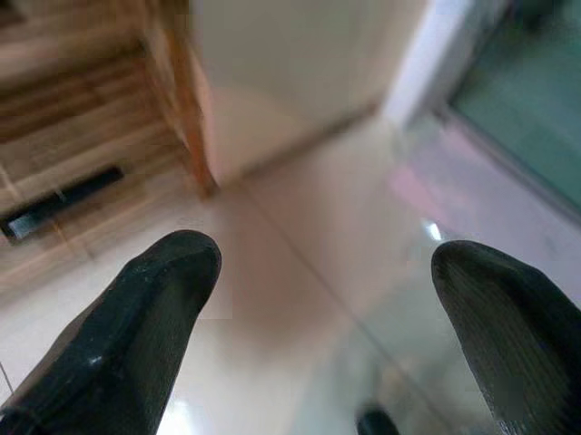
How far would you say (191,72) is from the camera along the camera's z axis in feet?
1.658

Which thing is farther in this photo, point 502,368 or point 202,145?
point 202,145

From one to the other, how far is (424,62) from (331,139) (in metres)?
0.273

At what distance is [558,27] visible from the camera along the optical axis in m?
0.889

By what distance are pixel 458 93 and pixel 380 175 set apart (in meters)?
0.390

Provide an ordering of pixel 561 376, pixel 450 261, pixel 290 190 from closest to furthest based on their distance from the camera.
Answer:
pixel 561 376 → pixel 450 261 → pixel 290 190

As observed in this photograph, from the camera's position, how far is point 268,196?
33.45 inches

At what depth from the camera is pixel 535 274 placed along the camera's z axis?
0.072m

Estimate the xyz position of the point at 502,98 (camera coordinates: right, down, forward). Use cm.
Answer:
(55.9, -32.1, 98.1)

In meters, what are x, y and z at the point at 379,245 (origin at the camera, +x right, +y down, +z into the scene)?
(0.191, 0.061, 0.824)

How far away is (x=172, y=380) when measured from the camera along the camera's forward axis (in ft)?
0.254

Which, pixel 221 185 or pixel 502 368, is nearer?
pixel 502 368

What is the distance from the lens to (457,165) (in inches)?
35.97

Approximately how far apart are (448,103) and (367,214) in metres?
0.457

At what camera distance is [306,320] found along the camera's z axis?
76.6 centimetres

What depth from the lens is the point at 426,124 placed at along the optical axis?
3.162 feet

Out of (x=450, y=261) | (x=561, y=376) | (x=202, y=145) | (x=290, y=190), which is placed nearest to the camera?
(x=561, y=376)

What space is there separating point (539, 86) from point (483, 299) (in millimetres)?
1093

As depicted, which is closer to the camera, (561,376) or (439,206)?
(561,376)

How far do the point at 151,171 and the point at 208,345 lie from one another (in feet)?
1.344

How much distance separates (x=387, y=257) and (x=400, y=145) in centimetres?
29.9

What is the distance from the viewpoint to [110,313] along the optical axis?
2.42 inches

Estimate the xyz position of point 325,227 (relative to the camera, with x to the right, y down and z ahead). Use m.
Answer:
(0.072, 0.023, 0.834)
